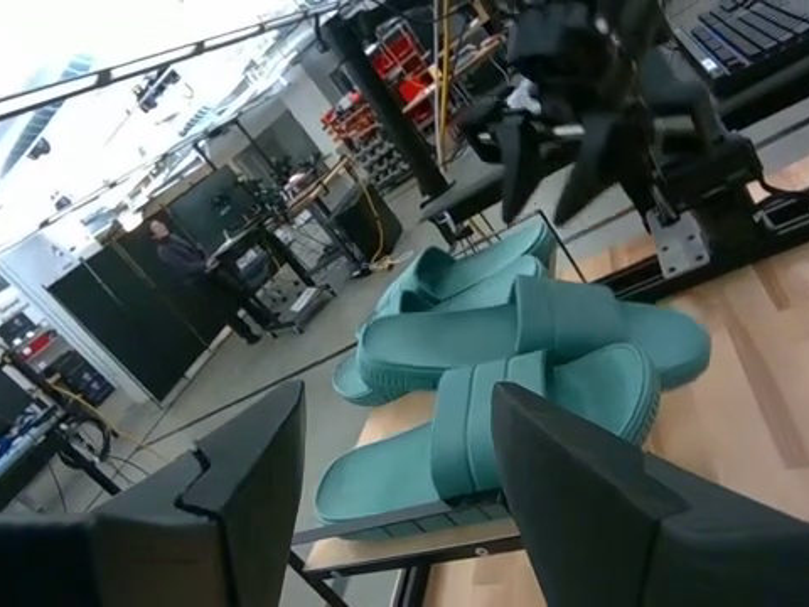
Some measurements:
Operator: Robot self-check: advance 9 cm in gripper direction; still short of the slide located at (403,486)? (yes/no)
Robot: yes
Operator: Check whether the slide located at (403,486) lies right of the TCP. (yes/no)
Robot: yes
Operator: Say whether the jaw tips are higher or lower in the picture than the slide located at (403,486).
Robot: higher
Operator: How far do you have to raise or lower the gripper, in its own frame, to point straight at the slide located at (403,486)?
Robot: down: 19.2 cm
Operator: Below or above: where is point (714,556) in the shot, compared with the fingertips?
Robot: below
